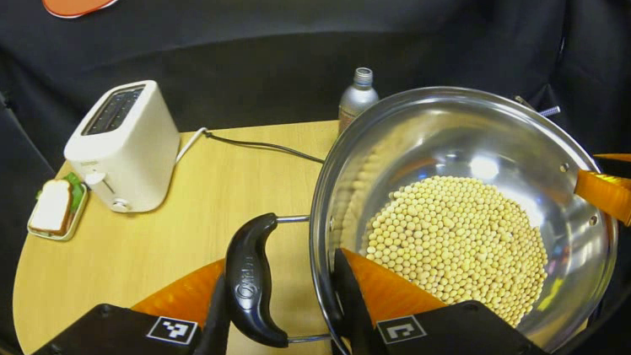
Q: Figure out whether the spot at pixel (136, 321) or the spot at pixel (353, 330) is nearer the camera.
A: the spot at pixel (136, 321)
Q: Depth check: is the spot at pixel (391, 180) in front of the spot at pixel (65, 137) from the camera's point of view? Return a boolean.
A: true
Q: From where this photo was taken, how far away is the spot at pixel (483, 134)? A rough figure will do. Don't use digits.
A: two hundred seven millimetres
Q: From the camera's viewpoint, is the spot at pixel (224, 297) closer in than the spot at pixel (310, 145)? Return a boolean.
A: true
